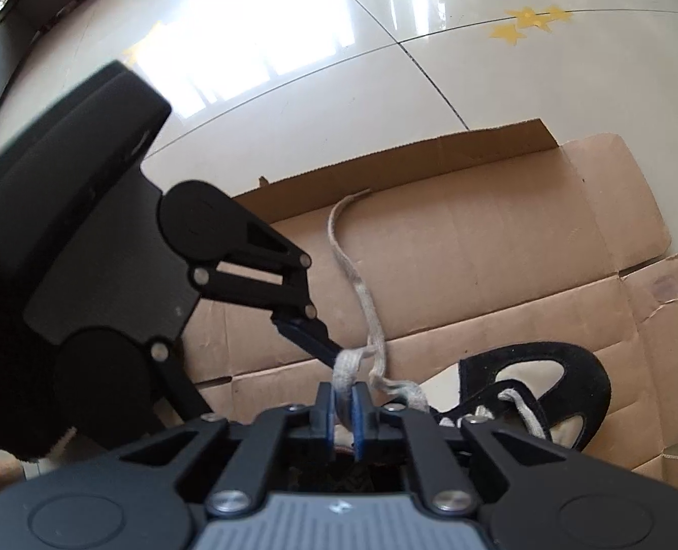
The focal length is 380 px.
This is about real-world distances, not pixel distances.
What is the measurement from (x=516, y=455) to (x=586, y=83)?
1.408 feet

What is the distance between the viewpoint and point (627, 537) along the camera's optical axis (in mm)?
32

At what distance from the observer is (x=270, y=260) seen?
19.0 cm

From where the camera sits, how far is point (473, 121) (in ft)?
1.082

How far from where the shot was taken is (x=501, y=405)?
0.189 metres

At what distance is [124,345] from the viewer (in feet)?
0.422

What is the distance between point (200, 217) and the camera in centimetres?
16.8

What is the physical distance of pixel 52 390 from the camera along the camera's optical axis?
0.355 ft

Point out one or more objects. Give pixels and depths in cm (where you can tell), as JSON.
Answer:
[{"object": "cardboard", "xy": [485, 264], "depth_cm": 27.8}, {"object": "grey lace", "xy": [348, 366]}]

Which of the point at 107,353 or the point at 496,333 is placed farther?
the point at 496,333

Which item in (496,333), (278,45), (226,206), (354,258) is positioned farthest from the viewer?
(278,45)

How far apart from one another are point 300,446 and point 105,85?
0.416ft

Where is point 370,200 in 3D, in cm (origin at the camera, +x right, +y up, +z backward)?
(2.7, 6.4, -31.9)

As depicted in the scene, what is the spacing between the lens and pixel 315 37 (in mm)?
425

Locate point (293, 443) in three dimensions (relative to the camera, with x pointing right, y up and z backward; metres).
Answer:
(-0.012, -0.043, -0.090)

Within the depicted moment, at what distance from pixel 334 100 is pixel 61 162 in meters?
0.338

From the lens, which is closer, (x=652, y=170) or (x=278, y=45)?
(x=652, y=170)

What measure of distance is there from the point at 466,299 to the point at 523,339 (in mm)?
53
